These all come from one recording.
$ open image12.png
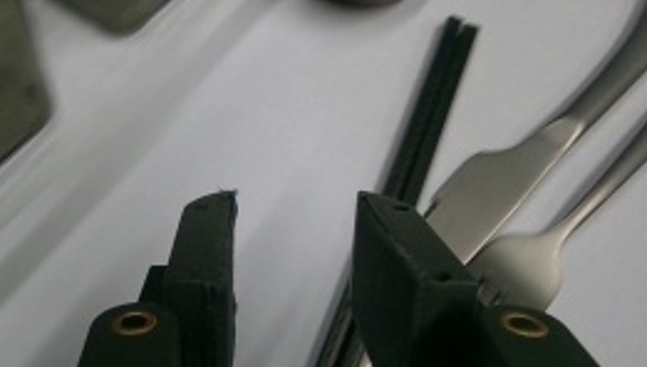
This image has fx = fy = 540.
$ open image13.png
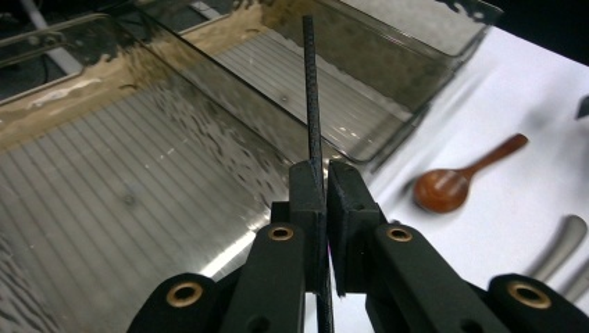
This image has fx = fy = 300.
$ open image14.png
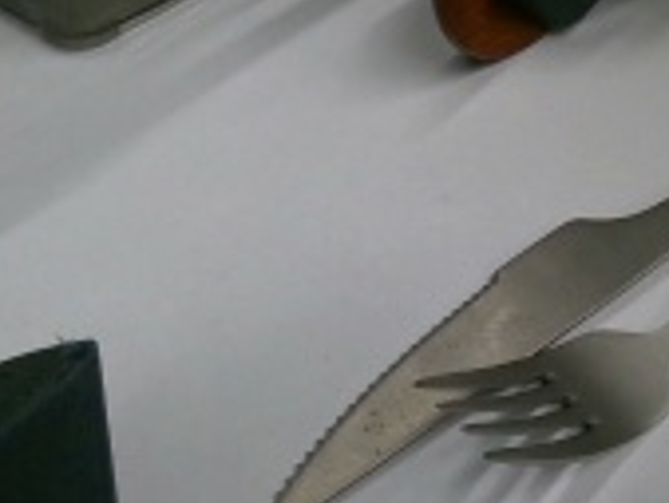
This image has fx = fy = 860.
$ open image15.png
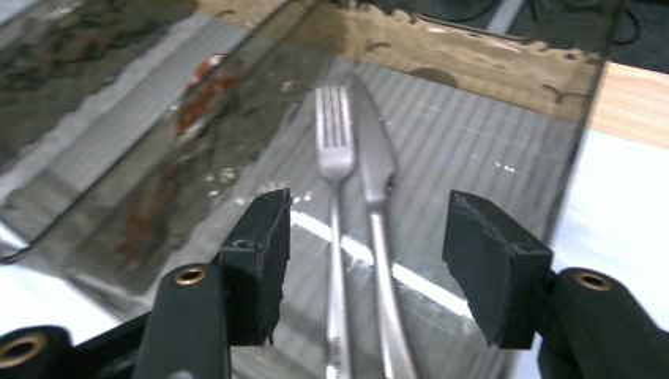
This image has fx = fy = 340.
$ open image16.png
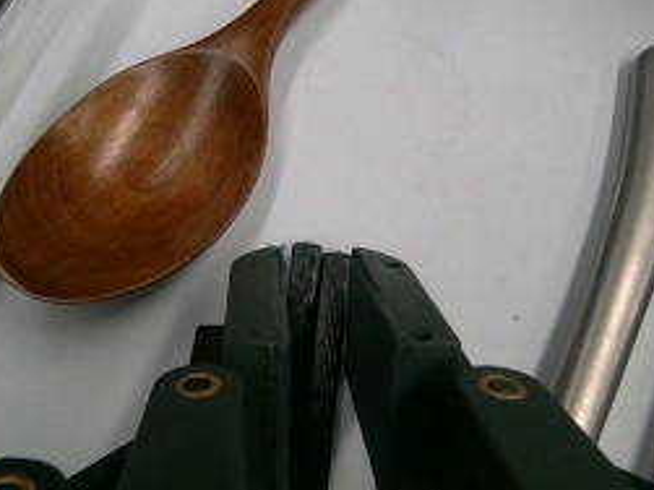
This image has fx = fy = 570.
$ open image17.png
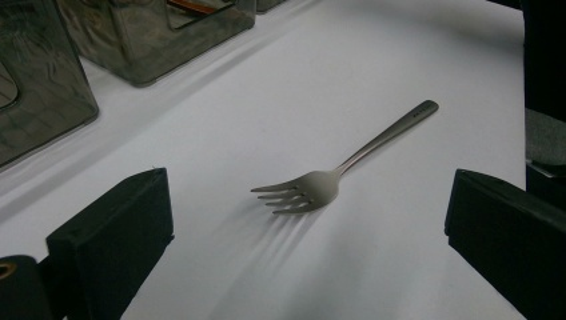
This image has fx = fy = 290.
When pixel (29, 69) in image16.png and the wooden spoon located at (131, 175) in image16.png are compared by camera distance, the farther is pixel (29, 69) in image16.png.
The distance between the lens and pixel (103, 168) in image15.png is 258 millimeters.
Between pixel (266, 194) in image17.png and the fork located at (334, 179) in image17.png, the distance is 44 millimeters.
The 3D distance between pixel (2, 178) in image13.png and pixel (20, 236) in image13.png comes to 61 millimeters.
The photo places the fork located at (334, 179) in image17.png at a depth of 180 millimeters.
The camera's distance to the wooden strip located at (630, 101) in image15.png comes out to 226 millimeters.
